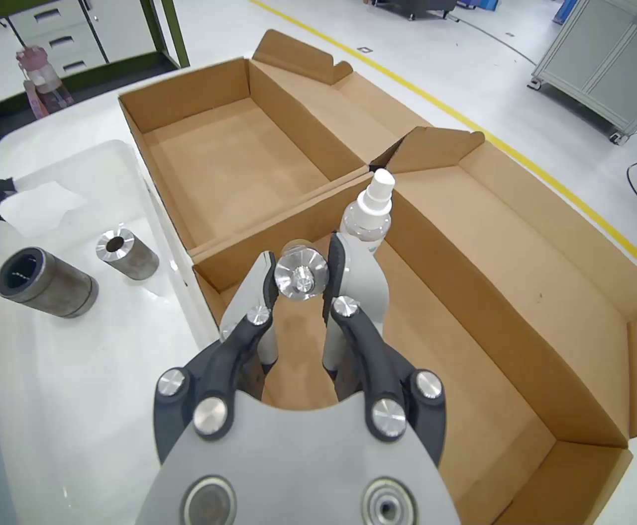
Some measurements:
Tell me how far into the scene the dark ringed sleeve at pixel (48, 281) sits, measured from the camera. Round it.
From where the picture was taken, the dark ringed sleeve at pixel (48, 281) is about 8 inches away.
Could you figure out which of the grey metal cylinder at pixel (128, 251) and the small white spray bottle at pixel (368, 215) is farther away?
Of the grey metal cylinder at pixel (128, 251) and the small white spray bottle at pixel (368, 215), the more remote from the camera is the grey metal cylinder.
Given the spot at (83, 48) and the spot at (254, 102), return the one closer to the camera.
Comparing the spot at (83, 48) with the spot at (254, 102), the nearer to the camera is the spot at (254, 102).
